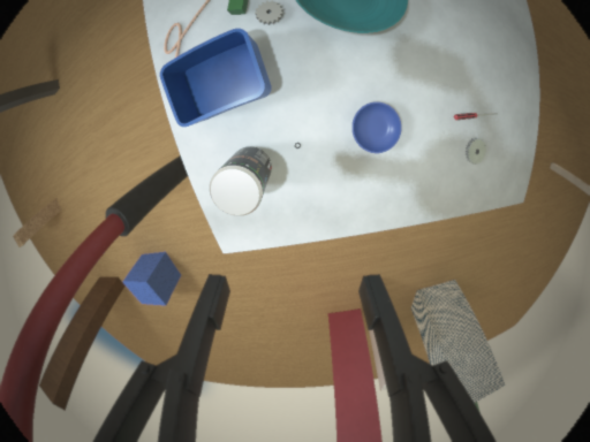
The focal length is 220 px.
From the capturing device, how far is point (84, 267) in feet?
0.885

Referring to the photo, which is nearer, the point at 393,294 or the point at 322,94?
the point at 322,94

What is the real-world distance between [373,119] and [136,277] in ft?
5.326

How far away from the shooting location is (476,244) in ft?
4.353

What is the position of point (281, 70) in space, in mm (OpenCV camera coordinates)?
(-20, -230, 273)

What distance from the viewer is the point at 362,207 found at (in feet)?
1.321

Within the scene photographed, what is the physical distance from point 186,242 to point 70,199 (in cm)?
130.3

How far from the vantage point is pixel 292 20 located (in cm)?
22.5

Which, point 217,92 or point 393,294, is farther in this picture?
point 393,294

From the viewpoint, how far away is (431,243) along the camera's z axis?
4.319 ft

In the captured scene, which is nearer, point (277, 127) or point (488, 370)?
point (277, 127)

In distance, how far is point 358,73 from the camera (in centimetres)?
27.0

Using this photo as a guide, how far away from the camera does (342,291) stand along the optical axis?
1.584 metres

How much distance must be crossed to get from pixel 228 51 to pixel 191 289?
1.807m

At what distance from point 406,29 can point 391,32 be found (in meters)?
0.031

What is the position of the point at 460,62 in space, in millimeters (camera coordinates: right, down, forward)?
(299, -286, 230)

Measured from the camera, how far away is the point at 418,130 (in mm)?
314
